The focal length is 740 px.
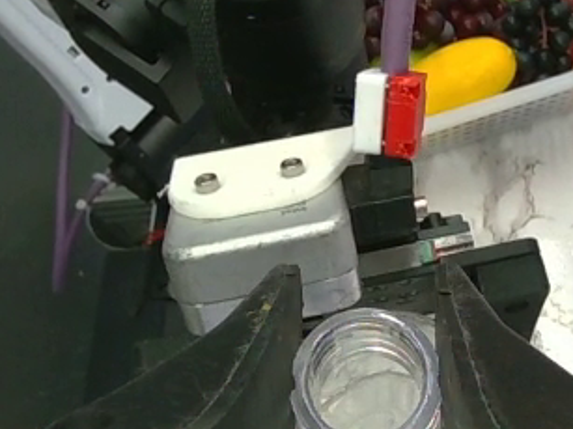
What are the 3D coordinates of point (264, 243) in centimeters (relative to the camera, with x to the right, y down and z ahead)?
(-0.4, 0.6, 16.0)

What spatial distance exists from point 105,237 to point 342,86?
18.80 inches

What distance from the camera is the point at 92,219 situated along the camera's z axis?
70.4cm

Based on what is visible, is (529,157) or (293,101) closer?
(293,101)

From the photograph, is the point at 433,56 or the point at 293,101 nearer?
the point at 293,101

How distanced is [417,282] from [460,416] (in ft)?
0.409

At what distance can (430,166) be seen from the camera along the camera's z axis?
63.7 cm

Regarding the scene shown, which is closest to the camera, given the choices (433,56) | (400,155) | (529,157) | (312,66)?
(400,155)

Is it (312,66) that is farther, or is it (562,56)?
(562,56)

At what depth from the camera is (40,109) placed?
0.784m

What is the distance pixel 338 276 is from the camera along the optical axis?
17.0cm

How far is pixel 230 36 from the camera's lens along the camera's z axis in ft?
0.717

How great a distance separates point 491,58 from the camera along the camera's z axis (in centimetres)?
53.1

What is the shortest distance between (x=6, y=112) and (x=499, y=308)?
2.262 ft

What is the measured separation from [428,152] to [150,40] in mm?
376

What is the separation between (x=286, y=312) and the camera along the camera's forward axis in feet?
0.403

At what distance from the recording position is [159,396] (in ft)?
0.287

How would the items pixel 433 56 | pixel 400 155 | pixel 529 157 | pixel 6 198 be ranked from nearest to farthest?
1. pixel 400 155
2. pixel 433 56
3. pixel 529 157
4. pixel 6 198

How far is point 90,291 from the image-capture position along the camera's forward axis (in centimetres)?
67.1

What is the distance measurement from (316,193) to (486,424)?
9.7 centimetres

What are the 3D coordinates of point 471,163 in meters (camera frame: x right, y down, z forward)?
(0.162, -0.045, 0.627)

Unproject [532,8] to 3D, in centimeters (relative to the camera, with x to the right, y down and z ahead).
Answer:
(19.8, -16.7, 56.4)

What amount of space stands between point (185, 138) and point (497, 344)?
0.465m
